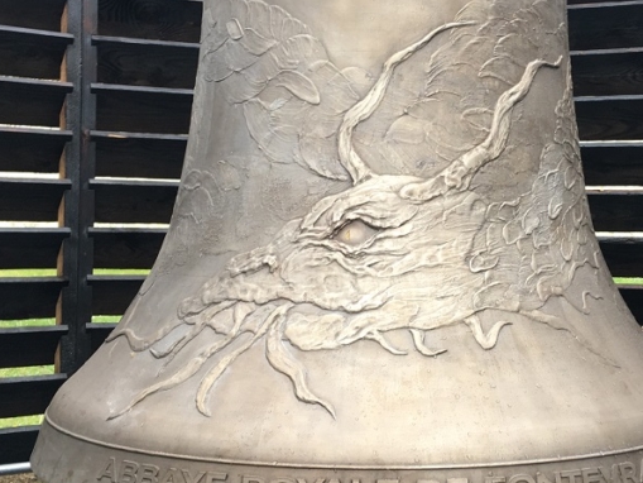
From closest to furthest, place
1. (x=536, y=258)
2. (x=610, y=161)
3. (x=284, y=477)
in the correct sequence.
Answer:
(x=284, y=477) < (x=536, y=258) < (x=610, y=161)

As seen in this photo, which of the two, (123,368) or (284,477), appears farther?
(123,368)

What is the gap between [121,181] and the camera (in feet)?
12.5

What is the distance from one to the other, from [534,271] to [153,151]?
234cm

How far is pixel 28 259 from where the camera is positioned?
151 inches

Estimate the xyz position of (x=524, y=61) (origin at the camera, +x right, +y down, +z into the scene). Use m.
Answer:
(0.38, -0.34, 1.86)

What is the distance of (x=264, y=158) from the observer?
185cm

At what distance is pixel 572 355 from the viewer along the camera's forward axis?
5.52 feet

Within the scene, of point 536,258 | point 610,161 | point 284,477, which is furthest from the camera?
point 610,161

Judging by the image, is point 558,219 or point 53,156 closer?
point 558,219

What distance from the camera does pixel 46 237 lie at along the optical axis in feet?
12.3

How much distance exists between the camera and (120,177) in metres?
3.87

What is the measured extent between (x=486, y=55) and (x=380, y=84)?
0.21 meters

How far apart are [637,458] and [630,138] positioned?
2.37m

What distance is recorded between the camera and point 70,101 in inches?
148

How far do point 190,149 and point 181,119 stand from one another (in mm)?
1836

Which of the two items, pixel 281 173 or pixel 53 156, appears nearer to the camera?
pixel 281 173

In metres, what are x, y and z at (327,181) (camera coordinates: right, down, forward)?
(0.01, -0.10, 1.77)

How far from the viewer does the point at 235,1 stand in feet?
6.35

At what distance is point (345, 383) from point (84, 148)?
242 centimetres

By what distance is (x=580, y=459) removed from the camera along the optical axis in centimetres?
152

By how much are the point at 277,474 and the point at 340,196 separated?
0.49 m

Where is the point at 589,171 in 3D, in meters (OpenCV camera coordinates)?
(1.01, -0.27, 3.79)
